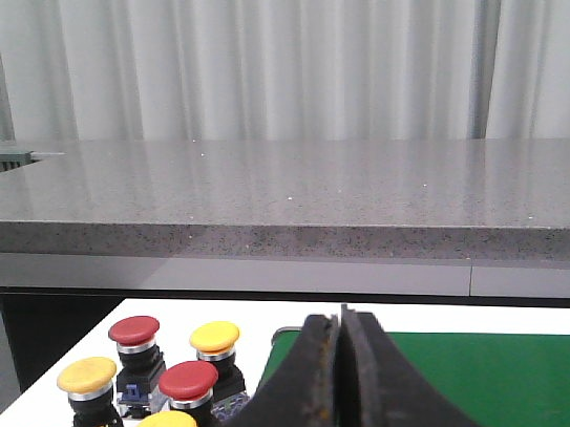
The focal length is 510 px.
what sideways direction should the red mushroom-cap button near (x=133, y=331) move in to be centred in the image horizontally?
Right.

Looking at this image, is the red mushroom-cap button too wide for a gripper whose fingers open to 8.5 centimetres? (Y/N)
N.

